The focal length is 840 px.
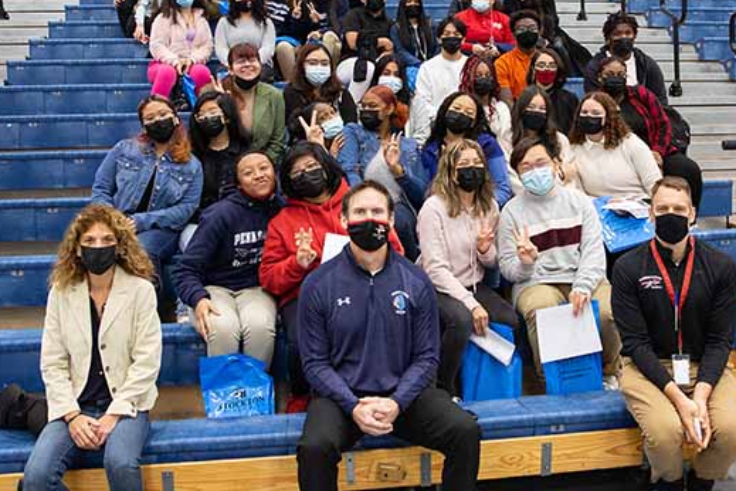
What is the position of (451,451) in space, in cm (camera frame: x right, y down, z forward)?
(28, 69, 277)

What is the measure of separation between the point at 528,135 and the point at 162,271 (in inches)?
77.2

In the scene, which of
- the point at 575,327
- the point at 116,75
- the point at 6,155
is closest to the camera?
the point at 575,327

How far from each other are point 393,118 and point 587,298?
5.73 ft

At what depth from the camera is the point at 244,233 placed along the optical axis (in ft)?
11.7

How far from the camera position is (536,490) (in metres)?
3.33

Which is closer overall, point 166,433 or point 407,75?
point 166,433

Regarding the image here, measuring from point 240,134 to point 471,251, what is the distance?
1426 millimetres

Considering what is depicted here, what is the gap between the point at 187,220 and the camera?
3.95m

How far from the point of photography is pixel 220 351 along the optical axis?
10.8 ft

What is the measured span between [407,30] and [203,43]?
1496 millimetres

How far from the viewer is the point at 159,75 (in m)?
5.30

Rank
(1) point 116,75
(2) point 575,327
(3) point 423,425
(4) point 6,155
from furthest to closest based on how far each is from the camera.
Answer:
(1) point 116,75 > (4) point 6,155 > (2) point 575,327 > (3) point 423,425

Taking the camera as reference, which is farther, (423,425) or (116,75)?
(116,75)

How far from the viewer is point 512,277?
143 inches

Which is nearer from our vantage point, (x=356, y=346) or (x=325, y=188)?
(x=356, y=346)

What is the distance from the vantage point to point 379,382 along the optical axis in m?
2.90

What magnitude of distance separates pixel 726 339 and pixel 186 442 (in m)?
2.00

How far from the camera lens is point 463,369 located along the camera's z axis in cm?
340

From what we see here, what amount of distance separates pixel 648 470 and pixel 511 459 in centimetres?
63

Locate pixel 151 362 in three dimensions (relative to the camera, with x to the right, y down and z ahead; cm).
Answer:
(-77, 41, 294)

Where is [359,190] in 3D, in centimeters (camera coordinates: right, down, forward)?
(-3, -19, 297)

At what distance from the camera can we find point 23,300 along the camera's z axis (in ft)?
12.8
